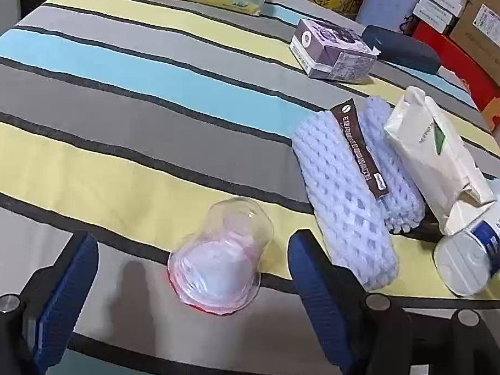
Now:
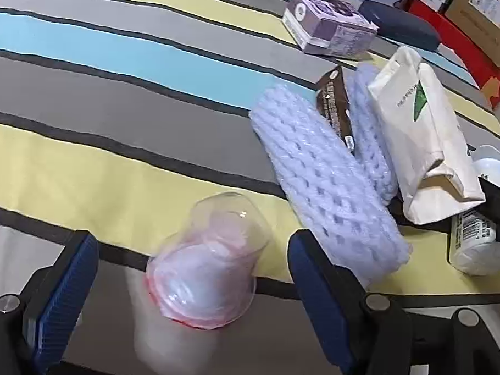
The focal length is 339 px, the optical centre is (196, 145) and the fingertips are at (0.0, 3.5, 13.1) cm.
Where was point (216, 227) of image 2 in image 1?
[229, 227]
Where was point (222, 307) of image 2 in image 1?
[231, 295]
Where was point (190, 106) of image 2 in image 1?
[206, 125]
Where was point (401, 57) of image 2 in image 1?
[411, 97]
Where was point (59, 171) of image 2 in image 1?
[91, 178]
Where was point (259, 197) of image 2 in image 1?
[266, 205]
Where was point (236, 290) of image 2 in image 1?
[244, 281]
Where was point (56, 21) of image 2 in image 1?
[83, 42]
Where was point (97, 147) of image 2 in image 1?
[124, 158]
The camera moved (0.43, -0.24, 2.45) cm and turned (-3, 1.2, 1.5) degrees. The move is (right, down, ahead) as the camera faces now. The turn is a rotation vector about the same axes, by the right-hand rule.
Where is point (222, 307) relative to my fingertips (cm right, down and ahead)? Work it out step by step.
Match in image 1: (231, 295)
Lens distortion: significant, but it mostly cancels in the depth
Corrected for the turn = (231, 295) rotated by (3, -1.2, -1.5) degrees = (227, 273)
Shift in y = 273 − 307 = -34 px
Pixels from centre = 273 − 145 = 128 px
Depth = (focal length × move down − pixels from centre × move ahead) / shift = (339 × (-0.24) − 128 × 2.45) / (-34) = (-81.36 − 313.6) / (-34) = -394.96 / (-34) = 11.6 cm
Right of the camera ≈ 1.0 cm
Down from the camera ≈ 6.0 cm
Offset = (right, down, depth) − fingertips = (1.0, 6.0, 11.6) − (0.0, 3.5, 13.1) = (1.0, 2.5, -1.5) cm
Would closing now pinch that exact spot? no
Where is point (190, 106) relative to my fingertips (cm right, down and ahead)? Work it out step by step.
Match in image 1: (206, 125)
Lens distortion: small
Corrected for the turn = (206, 125) rotated by (3, -1.2, -1.5) degrees = (198, 107)
Shift in x = 198 − 190 = 8 px, too small to triangulate
Depth by eye ≈ 19.1 cm
Right of the camera = (x − centre x) × depth / focal length = (190 − 196) × 19.1 / 339 = -0.3 cm
Down from the camera = (y − centre y) × depth / focal length = (106 − 145) × 19.1 / 339 = -2.2 cm
Offset = (right, down, depth) − fingertips = (-0.3, -2.2, 19.1) − (0.0, 3.5, 13.1) = (-0.3, -5.7, 6.0) cm
Would closing now pinch that exact spot? no
